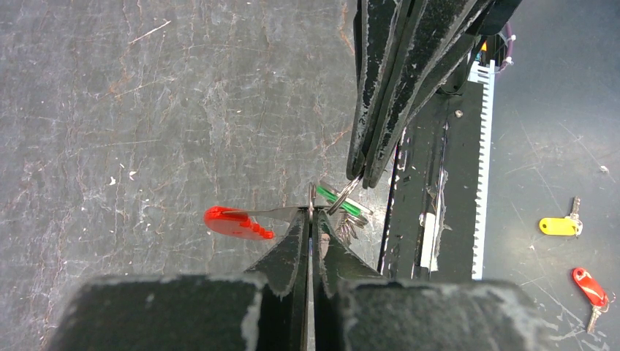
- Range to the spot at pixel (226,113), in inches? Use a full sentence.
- From the lens, the spot at pixel (226,113) is about 17.1 in away.
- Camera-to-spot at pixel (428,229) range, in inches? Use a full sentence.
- The spot at pixel (428,229) lies at roughly 16.0 in from the camera.
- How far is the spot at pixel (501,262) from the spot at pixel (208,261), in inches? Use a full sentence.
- The actual distance between the spot at pixel (501,262) and the spot at pixel (208,261) is close to 14.4 in.
